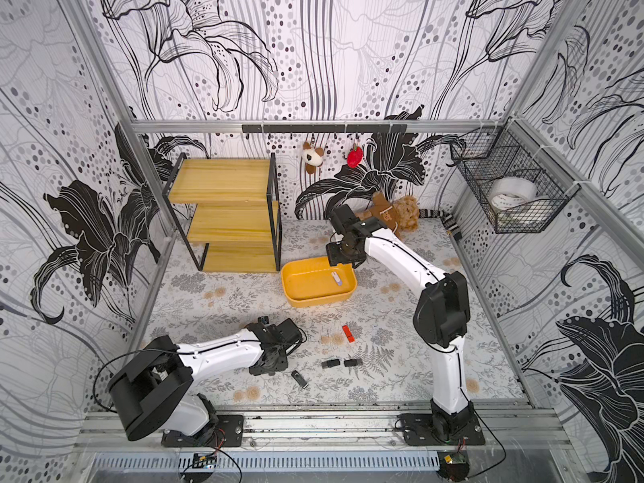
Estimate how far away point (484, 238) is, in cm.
108.1
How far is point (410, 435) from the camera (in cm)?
74.0
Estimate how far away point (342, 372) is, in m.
0.85
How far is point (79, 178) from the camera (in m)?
0.74
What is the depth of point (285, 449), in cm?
72.9
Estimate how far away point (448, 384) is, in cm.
61.3
